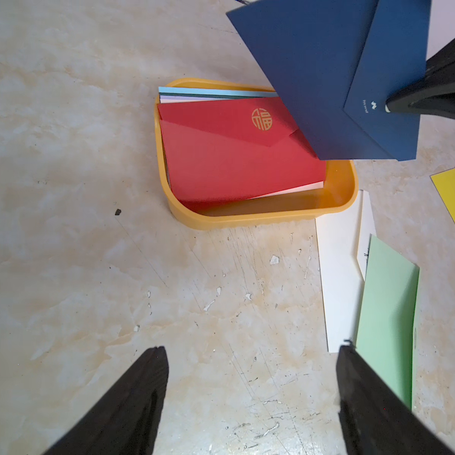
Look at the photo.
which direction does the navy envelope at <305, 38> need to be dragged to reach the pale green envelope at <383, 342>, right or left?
Right

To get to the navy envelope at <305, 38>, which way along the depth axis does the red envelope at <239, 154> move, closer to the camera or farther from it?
Closer

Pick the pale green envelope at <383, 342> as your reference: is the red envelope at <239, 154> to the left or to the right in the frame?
Left

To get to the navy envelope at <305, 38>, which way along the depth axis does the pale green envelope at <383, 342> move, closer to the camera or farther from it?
Closer

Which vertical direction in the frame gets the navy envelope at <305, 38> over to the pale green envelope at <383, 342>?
Down

